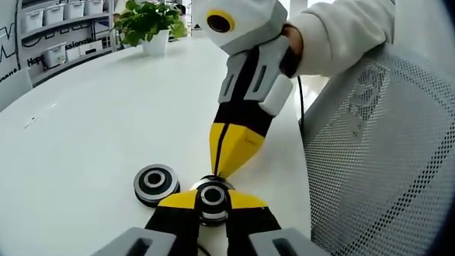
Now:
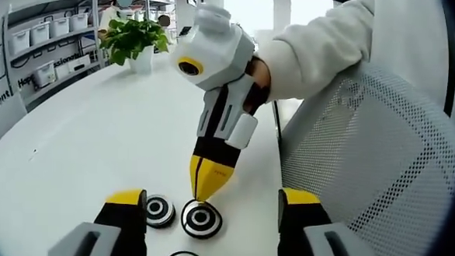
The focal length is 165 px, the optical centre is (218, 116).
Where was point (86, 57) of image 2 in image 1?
[98, 43]
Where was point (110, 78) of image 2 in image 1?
[122, 59]
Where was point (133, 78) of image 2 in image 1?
[146, 60]
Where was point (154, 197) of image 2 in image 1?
[154, 167]
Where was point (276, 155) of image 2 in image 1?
[298, 139]
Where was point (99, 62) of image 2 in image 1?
[111, 48]
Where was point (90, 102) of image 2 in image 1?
[98, 78]
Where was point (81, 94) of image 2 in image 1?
[90, 72]
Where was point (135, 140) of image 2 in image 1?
[142, 111]
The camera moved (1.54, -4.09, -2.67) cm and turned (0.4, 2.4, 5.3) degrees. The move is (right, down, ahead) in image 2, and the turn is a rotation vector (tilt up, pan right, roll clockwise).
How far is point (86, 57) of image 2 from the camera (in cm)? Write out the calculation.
Same point in image 1: (98, 43)
Lens distortion: too large to triangulate
Estimated depth ~ 183.1 cm
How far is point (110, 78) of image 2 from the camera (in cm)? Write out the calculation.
Same point in image 1: (122, 59)
Lens distortion: too large to triangulate
Estimated depth ~ 73.1 cm
